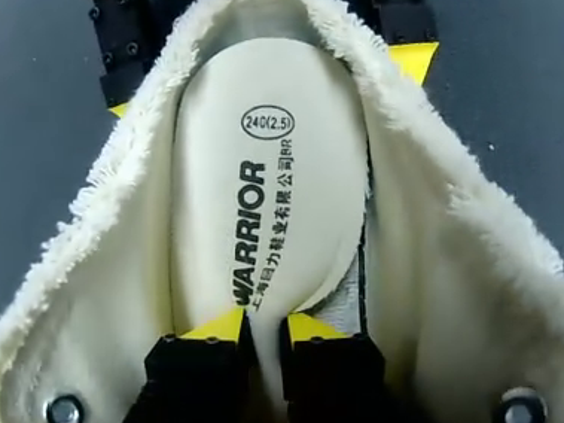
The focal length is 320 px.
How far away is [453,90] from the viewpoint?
113 mm

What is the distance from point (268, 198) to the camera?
100mm

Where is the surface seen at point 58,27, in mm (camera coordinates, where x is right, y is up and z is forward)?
(-149, 122, 144)

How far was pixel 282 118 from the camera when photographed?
9.9 centimetres

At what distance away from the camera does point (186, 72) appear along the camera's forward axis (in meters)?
0.088

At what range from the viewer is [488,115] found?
0.364 ft

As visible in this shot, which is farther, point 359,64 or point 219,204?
point 219,204

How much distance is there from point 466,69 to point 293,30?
0.079m

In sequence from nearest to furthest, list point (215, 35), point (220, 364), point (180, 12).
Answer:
1. point (220, 364)
2. point (215, 35)
3. point (180, 12)

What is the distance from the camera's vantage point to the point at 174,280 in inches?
3.99

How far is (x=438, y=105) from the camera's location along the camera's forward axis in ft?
0.376

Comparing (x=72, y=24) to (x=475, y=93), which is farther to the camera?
(x=72, y=24)

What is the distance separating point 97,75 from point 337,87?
5.02 inches

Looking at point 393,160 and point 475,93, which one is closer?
point 393,160

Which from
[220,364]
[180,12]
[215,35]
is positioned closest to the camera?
[220,364]

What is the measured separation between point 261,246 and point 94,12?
110 millimetres

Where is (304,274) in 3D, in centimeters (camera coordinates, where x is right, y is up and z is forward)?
(0.7, -2.0, 10.0)

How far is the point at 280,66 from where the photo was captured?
9.8cm

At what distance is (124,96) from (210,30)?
0.040 metres

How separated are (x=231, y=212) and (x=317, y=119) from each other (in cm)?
4.1

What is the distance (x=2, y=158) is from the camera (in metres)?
0.149

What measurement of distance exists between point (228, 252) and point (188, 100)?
53 millimetres

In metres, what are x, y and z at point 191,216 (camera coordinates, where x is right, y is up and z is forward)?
(-0.030, -0.002, 0.101)
